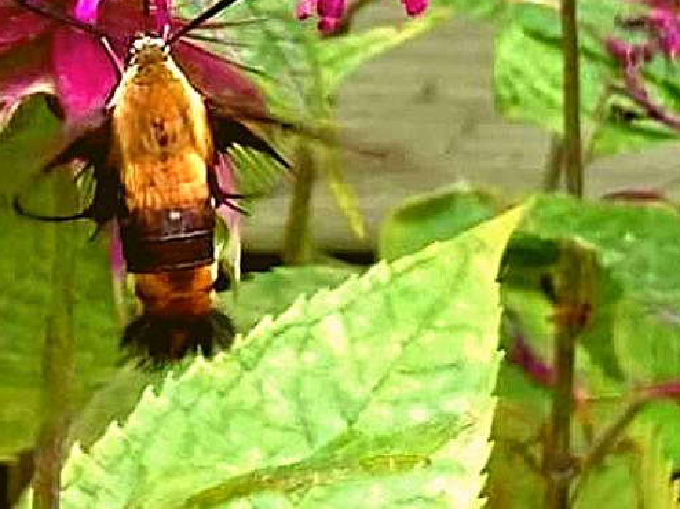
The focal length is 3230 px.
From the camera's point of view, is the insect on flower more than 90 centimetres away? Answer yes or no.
no

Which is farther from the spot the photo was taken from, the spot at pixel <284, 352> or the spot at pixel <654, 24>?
spot at pixel <654, 24>

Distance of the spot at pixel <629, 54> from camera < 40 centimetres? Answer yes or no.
no

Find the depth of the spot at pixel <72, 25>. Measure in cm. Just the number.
36.0

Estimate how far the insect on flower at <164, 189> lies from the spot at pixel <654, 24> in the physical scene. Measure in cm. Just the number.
22.1

